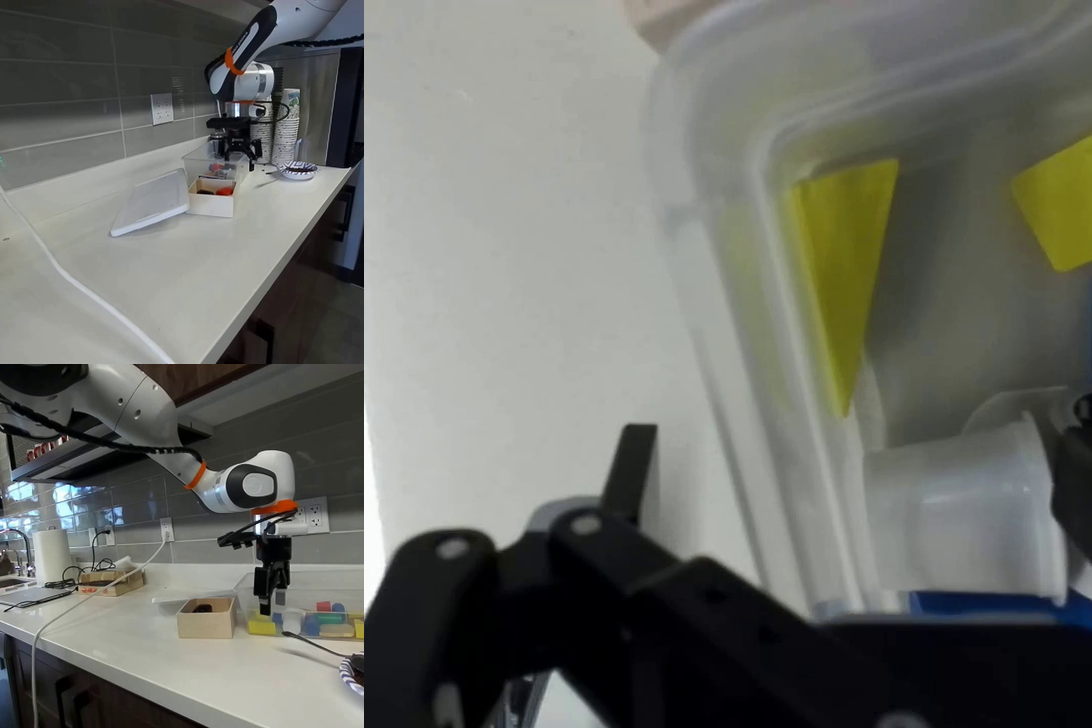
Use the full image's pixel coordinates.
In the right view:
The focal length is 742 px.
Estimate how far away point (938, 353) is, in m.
0.217
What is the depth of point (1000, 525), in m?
0.191
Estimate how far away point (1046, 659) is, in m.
0.089
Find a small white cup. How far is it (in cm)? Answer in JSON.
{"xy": [954, 520], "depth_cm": 19.4}
